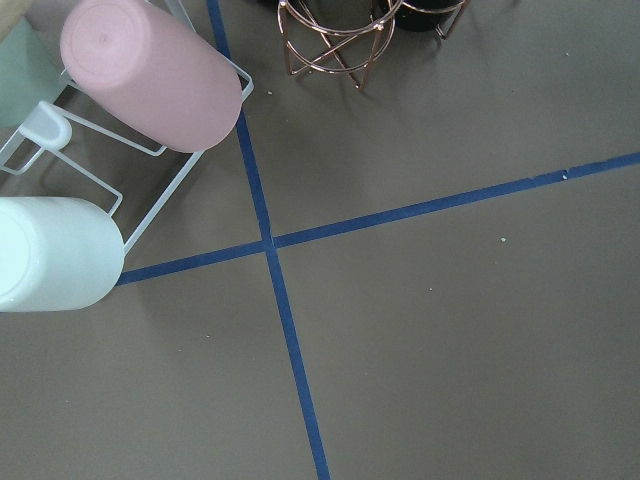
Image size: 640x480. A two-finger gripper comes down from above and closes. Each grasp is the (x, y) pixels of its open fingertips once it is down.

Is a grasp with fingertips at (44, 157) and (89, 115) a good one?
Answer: Yes

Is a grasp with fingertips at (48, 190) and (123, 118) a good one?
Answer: Yes

